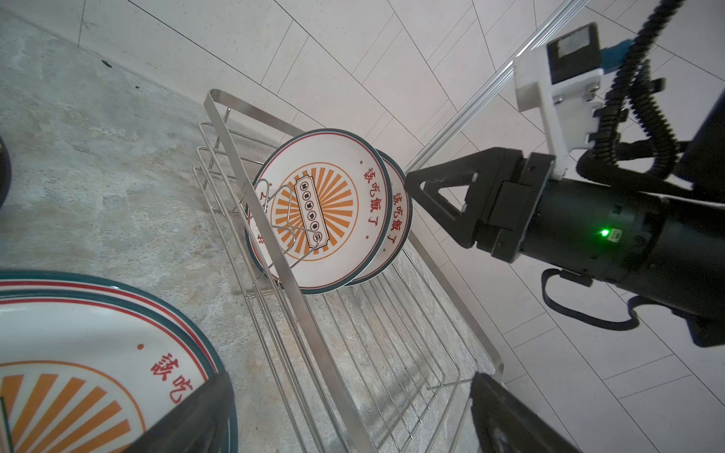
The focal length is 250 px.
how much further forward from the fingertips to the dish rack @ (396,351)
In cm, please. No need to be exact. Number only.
22

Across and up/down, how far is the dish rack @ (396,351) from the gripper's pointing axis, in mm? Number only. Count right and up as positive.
76, -234

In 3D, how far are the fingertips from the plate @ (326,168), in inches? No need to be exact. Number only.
10

